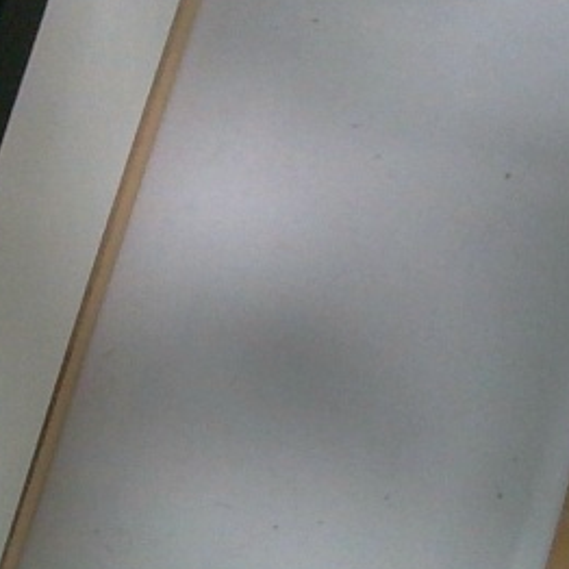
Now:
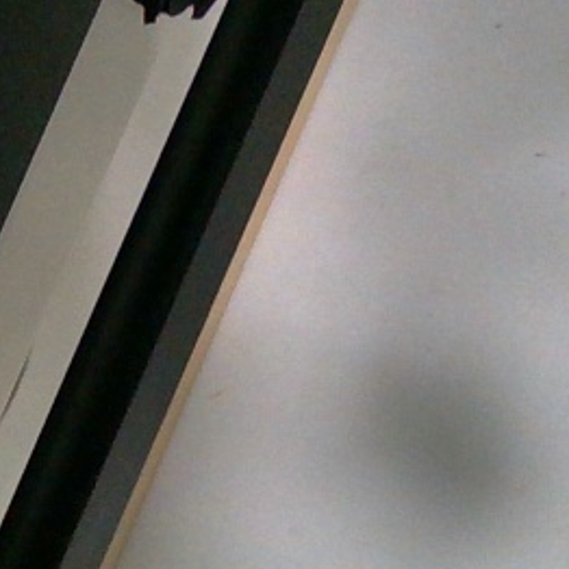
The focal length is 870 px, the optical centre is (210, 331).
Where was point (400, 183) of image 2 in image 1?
[245, 157]
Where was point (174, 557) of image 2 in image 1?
[86, 492]
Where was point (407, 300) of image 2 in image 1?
[259, 255]
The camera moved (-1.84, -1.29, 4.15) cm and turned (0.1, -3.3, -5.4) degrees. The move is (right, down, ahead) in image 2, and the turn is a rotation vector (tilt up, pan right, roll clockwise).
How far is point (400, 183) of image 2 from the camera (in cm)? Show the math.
Same point in image 1: (245, 157)
Lens distortion: small
With the camera's turn undone = (245, 157) rotated by (-0.1, 3.3, 5.4) degrees = (312, 164)
Shift in x = 312 - 400 = -88 px
Pixels from centre = 312 - 210 = 102 px
Depth = (focal length · move right - pixels from centre · move ahead) / shift = (870 · (-1.84) - 102 · 4.15) / (-88) = (-1600.8 - 423.3) / (-88) = -2024.1 / (-88) = 23.0 cm
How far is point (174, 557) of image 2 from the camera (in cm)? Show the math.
Same point in image 1: (86, 492)
Lens distortion: small
With the camera's turn undone = (86, 492) rotated by (-0.1, 3.3, 5.4) degrees = (122, 482)
Shift in y = 482 - 557 = -75 px
Pixels from centre = 482 - 331 = 151 px
Depth = (focal length · move down - pixels from centre · move ahead) / shift = (870 · (-1.29) - 151 · 4.15) / (-75) = (-1122.3 - 626.65) / (-75) = -1748.95 / (-75) = 23.3 cm
